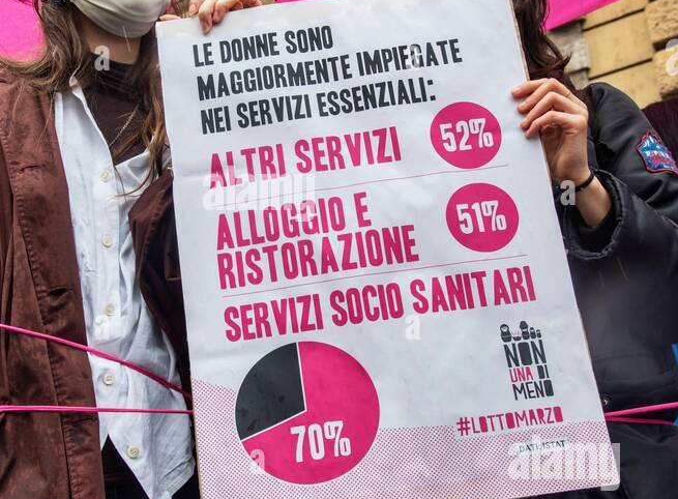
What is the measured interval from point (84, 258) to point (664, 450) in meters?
1.13

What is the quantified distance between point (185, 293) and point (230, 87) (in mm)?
415

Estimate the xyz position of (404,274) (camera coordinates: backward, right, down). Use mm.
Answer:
(-1711, 113, 45)

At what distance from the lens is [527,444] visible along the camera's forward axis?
1626 millimetres

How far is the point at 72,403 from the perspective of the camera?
5.38ft

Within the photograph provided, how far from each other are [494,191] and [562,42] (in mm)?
7411

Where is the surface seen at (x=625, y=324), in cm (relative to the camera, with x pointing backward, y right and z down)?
(-186, 54, 14)

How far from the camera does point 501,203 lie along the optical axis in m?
1.74

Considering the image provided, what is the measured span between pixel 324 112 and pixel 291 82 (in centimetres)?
9

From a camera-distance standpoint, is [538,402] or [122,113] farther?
[122,113]

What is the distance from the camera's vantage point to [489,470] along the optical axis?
1.61 meters

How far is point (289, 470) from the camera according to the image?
1.60 metres

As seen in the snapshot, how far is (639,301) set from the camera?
72.0 inches

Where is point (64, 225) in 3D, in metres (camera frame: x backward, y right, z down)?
(-1.76, -0.51, -0.05)

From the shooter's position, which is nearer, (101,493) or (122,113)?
(101,493)

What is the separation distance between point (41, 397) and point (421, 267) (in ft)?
2.30

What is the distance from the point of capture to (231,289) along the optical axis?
1.69 m

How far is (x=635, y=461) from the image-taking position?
5.81ft

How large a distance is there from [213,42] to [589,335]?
2.99ft

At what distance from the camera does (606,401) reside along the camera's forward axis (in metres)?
1.81
